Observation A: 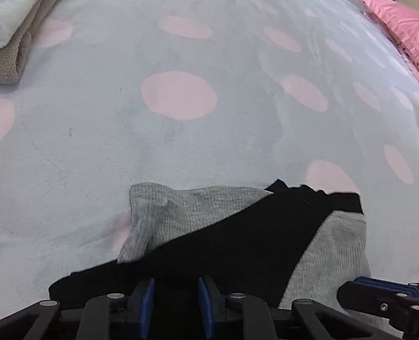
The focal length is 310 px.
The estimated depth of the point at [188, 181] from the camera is 233 mm.
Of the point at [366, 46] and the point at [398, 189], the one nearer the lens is the point at [398, 189].
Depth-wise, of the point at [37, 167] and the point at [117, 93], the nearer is the point at [37, 167].
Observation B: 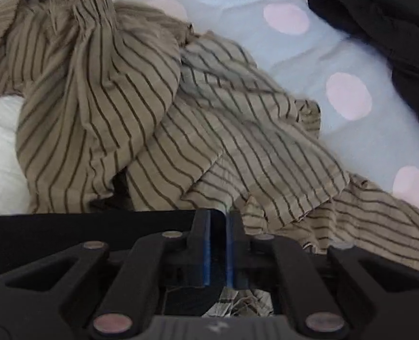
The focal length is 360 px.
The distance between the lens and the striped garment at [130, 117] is 268 mm.
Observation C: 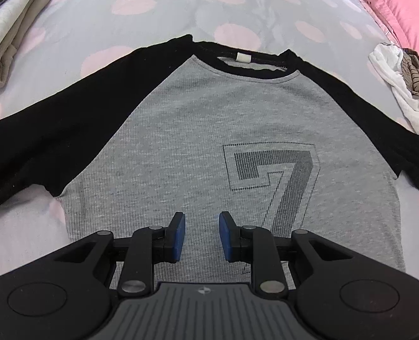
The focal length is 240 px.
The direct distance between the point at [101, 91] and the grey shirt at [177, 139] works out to 99 mm.
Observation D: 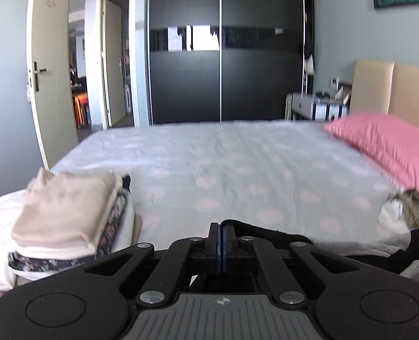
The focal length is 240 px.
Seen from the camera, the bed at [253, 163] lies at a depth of 983 mm.
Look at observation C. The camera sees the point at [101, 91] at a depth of 221 mm.
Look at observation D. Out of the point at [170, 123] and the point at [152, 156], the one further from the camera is the point at [170, 123].
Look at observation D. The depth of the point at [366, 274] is 60 mm.
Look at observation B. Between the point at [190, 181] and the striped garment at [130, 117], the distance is 66 mm.
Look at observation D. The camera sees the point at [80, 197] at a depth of 418 mm.
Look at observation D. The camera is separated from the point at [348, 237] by 529 mm.
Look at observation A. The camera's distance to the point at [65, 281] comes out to 138 mm.
